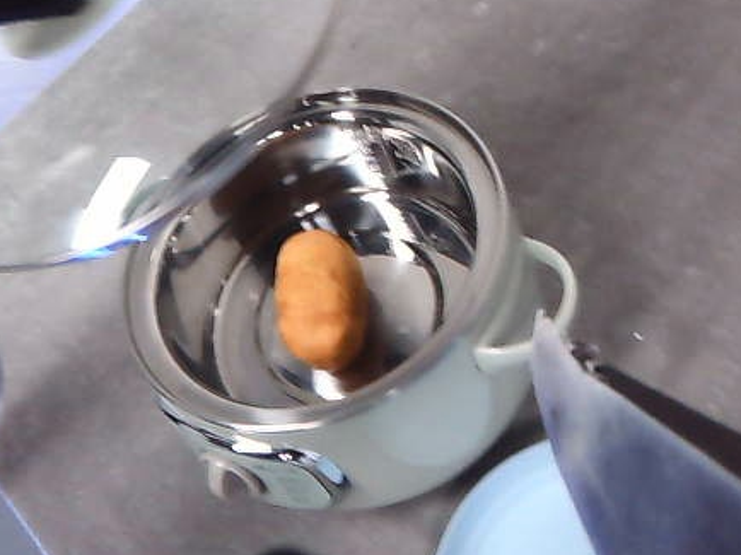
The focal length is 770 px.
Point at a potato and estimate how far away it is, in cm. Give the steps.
Location: (321, 299)
Opposite edges: (320, 231), (320, 369)
Size in the image = 369 − 231 = 138 px
True size ≈ 8.7 cm
Distance = focal length × true size / size in the image = 770 × 8.7 / 138 = 48.5 cm
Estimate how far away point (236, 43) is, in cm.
80.8
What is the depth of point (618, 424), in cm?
10.6
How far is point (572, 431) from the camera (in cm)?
11.8
